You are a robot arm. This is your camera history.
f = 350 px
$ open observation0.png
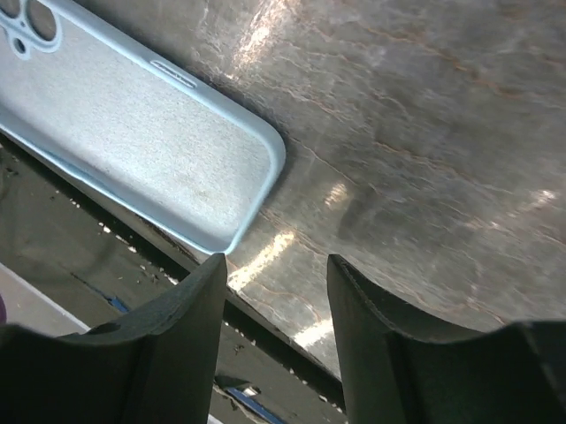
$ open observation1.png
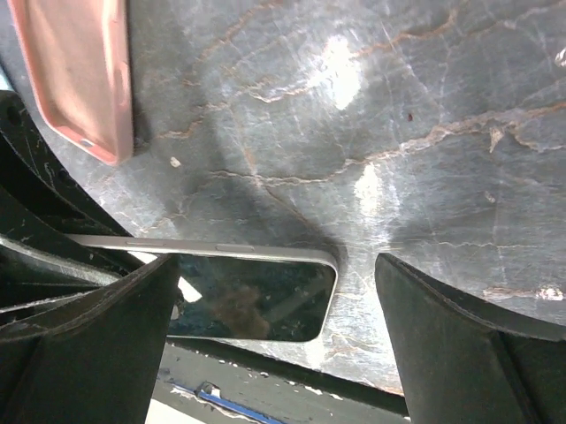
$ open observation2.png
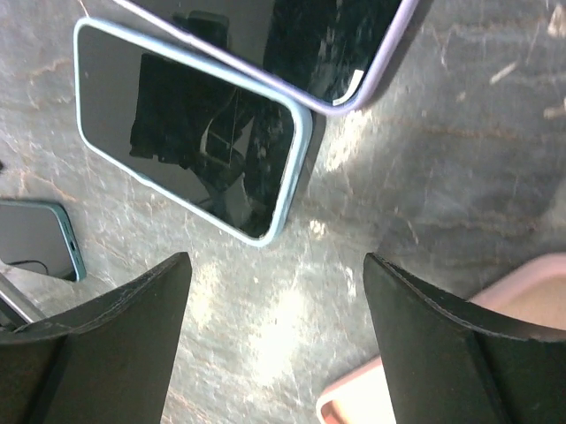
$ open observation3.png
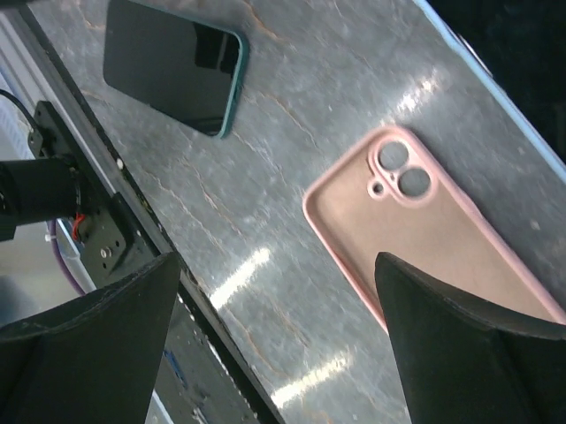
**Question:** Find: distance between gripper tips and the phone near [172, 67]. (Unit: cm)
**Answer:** 18.3

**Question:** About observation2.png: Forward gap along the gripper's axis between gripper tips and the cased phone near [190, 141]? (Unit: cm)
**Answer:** 5.8

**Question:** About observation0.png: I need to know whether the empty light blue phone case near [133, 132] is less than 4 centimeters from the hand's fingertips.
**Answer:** No

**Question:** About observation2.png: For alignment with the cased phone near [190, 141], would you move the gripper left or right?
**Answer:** left

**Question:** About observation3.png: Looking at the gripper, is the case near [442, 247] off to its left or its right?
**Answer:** right

